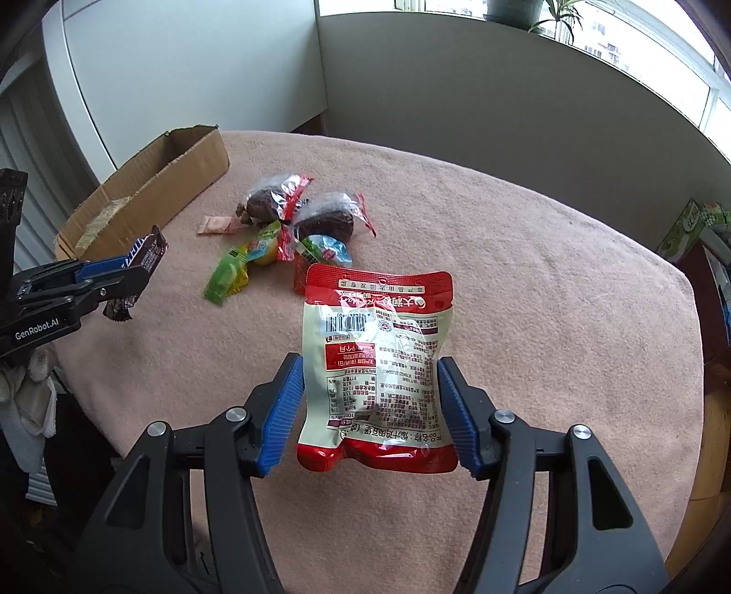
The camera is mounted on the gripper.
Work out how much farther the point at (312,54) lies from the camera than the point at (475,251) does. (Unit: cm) Seen from the camera, the point at (312,54) lies further off than the point at (475,251) by about 33.7cm.
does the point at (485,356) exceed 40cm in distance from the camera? No
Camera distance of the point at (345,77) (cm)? The image puts the point at (345,77) at a depth of 61.6cm.
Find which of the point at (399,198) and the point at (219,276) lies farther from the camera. Of the point at (399,198) and the point at (219,276), the more distant from the viewpoint is the point at (399,198).
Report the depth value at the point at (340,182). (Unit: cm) From the look of it, the point at (340,182) is 27.4cm from the camera.
